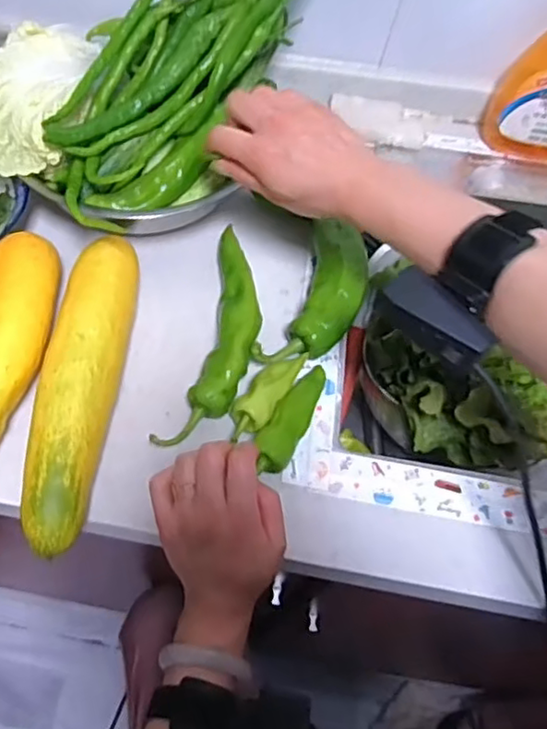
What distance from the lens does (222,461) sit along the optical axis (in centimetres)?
43.7

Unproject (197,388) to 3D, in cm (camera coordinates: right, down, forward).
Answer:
(-6.5, 2.0, 49.7)

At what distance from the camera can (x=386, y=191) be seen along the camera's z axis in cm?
44.3

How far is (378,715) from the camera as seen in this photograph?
1100 millimetres

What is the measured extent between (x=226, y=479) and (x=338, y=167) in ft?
0.76

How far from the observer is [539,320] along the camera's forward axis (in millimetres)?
380

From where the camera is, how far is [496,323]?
39.7cm

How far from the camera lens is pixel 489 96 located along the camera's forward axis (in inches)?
27.82

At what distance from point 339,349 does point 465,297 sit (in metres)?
0.18

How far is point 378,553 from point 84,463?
231mm

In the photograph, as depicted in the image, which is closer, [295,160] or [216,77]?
[295,160]

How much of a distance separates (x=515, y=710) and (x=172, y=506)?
84.7 cm

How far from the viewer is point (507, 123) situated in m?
0.69

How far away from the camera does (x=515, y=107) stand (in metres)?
0.68

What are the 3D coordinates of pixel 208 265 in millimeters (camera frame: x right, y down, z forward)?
(-67, -94, 597)

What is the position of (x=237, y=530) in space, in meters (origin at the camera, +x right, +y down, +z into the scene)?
(-0.028, 0.115, 0.430)

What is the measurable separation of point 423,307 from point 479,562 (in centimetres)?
21.8

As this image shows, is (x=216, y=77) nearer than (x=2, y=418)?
No

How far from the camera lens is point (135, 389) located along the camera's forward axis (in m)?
0.52

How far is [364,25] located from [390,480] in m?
0.47
